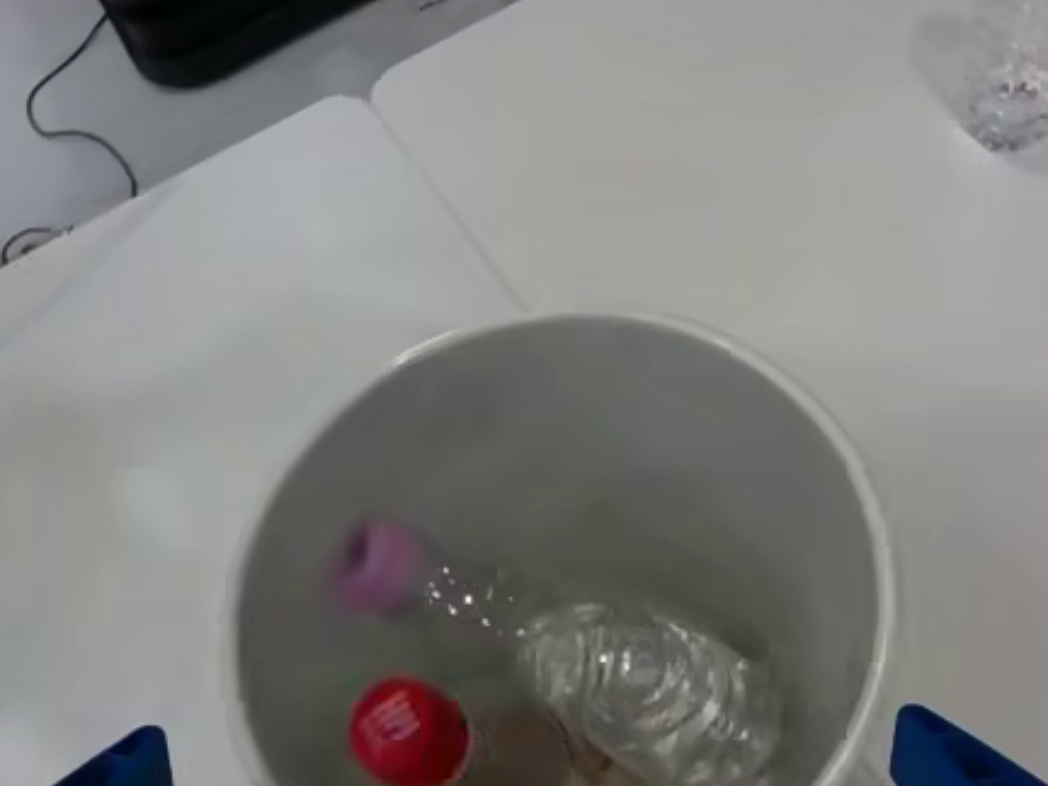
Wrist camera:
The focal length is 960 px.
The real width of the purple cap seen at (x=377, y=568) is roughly 3.1 centimetres.
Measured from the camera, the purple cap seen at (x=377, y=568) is 35.3 centimetres away.
